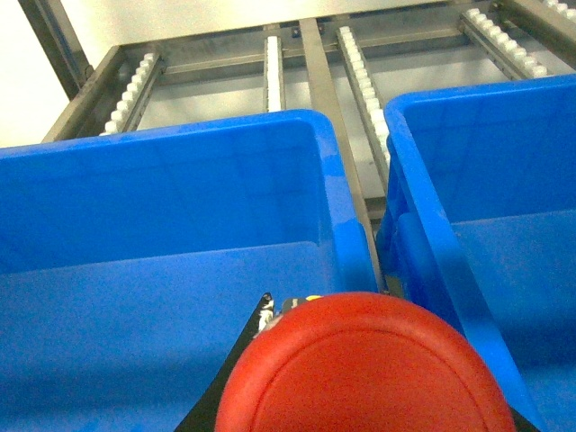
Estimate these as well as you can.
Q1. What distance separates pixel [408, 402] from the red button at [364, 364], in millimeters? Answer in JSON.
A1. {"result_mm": 9}

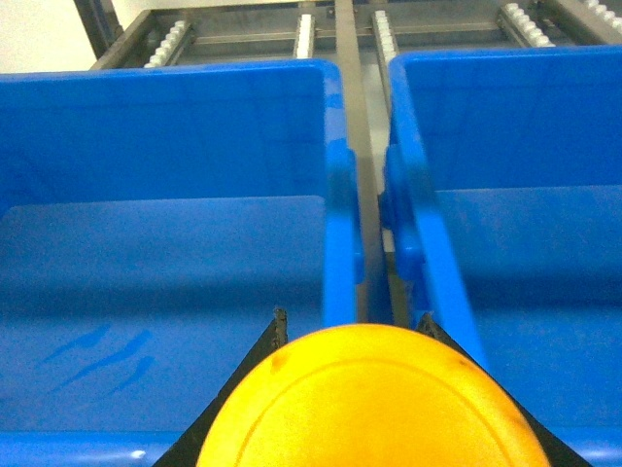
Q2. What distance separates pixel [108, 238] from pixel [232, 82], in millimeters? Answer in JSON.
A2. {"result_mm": 222}

